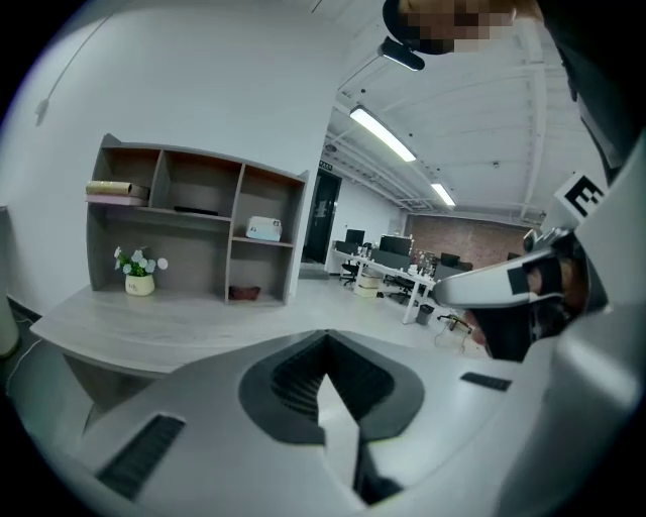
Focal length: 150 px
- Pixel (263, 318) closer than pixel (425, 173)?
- Yes
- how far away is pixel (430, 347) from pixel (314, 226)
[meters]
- 3.75m
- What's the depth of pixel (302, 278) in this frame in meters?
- 3.47m
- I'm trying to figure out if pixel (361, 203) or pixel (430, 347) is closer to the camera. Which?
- Pixel (430, 347)
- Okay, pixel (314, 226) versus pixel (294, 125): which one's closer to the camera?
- Pixel (294, 125)
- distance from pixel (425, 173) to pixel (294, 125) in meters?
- 3.13m
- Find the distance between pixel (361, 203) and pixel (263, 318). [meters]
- 4.21m
